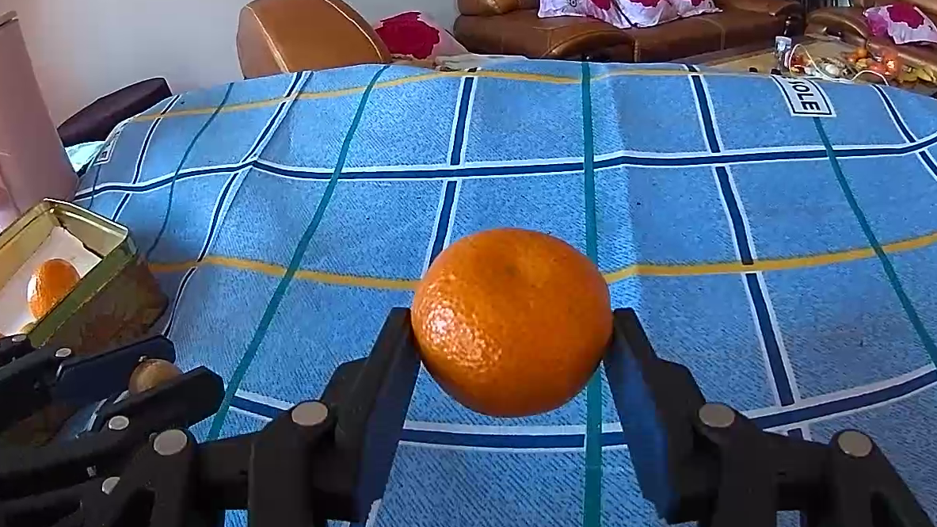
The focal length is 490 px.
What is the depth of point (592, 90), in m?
0.306
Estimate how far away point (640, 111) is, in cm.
29.2
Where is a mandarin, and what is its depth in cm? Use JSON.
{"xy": [509, 312], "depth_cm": 9.7}
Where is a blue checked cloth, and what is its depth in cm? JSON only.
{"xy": [817, 248], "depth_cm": 21.2}
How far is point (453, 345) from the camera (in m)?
0.096
